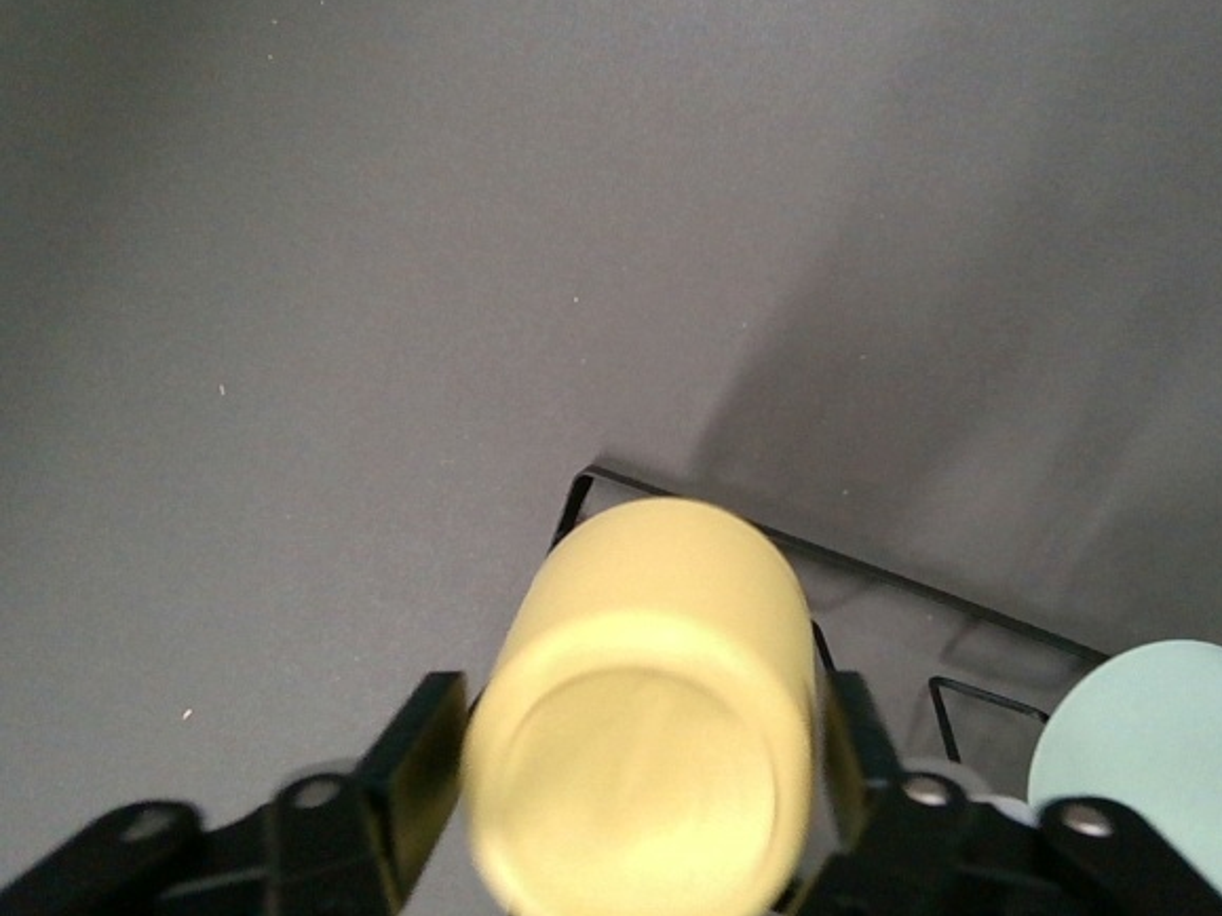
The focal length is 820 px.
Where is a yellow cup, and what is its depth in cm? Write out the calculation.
Position in the image: (636, 762)
Edge pixels: (473, 715), (811, 715)
Apparent size = 811 − 473 = 338 px
Real size ≈ 5.6 cm
Depth = focal length × real size / apparent size = 820 × 5.6 / 338 = 13.6 cm
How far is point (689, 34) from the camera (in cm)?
28.0
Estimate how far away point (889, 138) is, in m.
0.280
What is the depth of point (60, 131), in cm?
29.5
